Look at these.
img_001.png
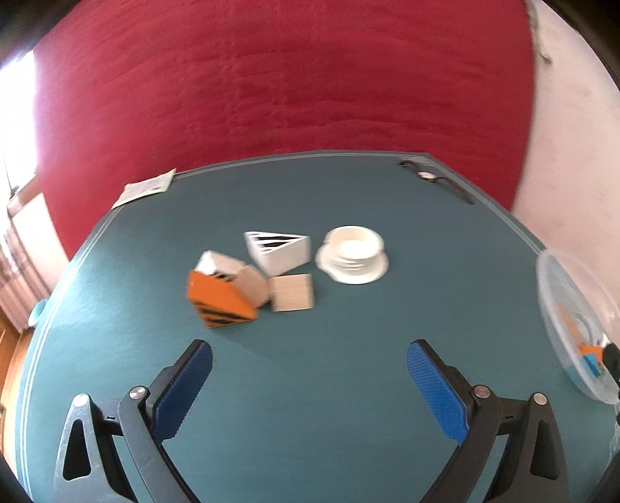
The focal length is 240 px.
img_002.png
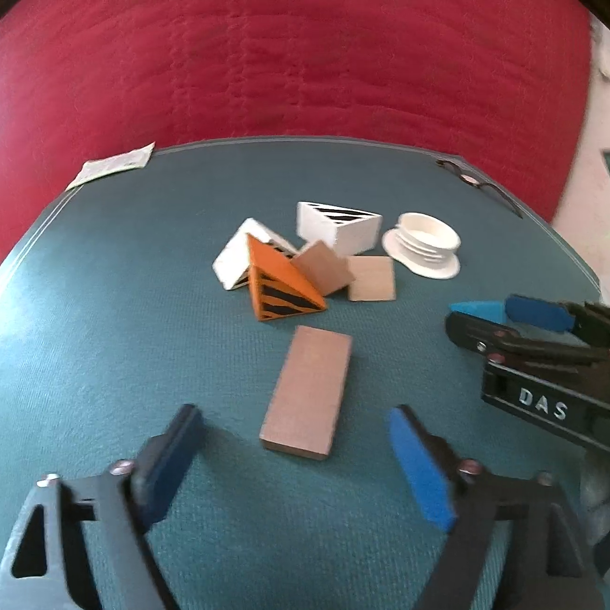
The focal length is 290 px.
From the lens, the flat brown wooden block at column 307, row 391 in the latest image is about 5 inches away.
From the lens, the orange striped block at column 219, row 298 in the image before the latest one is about 7 inches away.
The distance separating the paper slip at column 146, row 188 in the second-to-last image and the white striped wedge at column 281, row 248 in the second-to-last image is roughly 16 inches.
